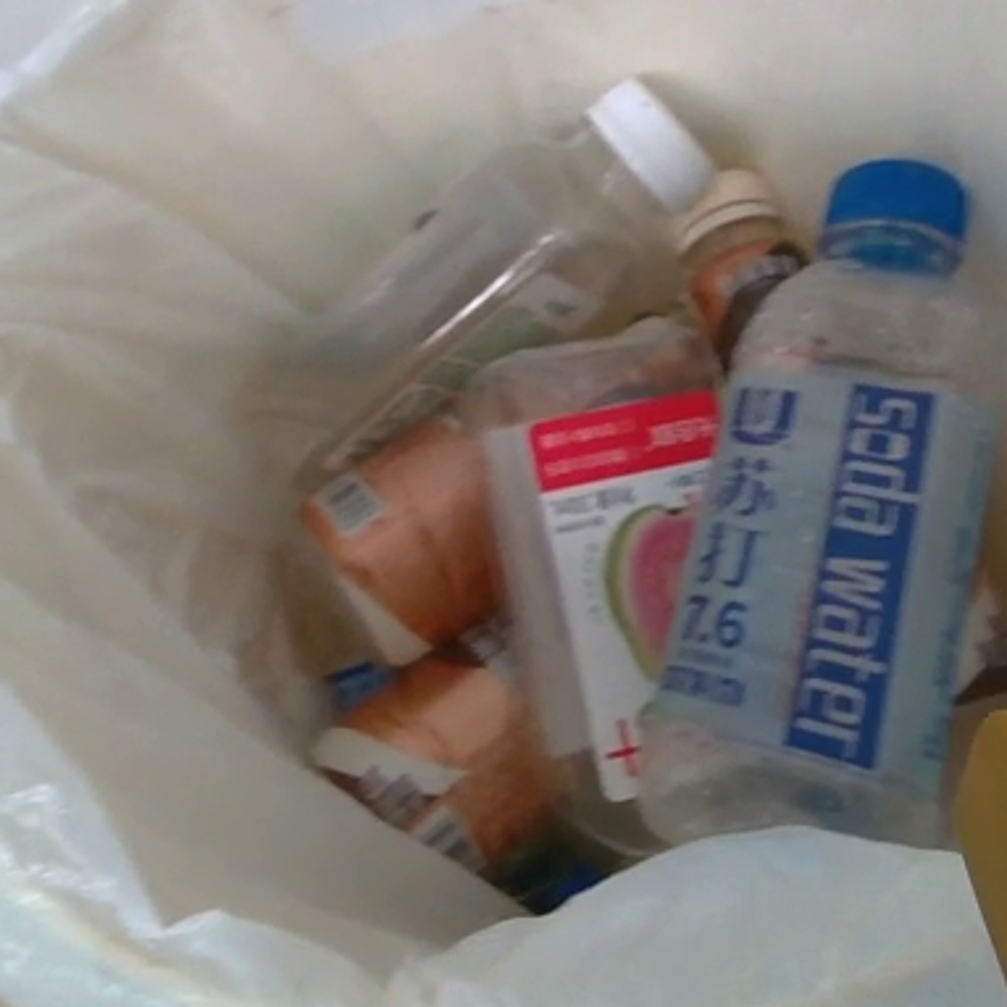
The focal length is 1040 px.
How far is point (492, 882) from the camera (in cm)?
29.2
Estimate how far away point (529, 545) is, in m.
0.260
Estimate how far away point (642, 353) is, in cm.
26.9
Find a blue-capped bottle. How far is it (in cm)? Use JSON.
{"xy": [800, 708], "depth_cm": 18.9}
